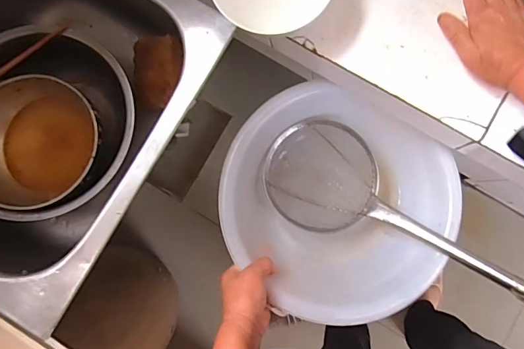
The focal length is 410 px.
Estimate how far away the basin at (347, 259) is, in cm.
61.3
